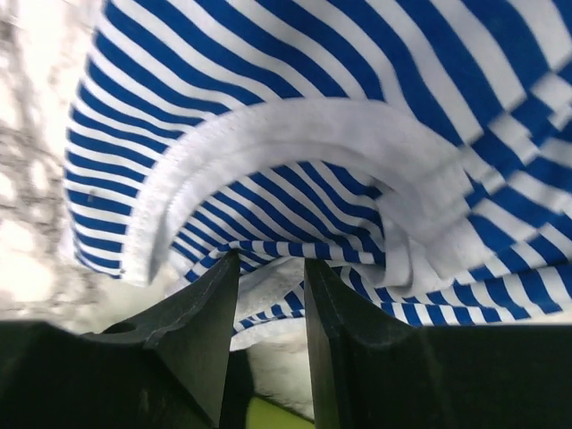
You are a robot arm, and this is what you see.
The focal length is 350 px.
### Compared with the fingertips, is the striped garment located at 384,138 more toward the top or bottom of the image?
top

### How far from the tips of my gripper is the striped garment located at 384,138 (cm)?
7.1

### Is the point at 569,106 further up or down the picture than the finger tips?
up

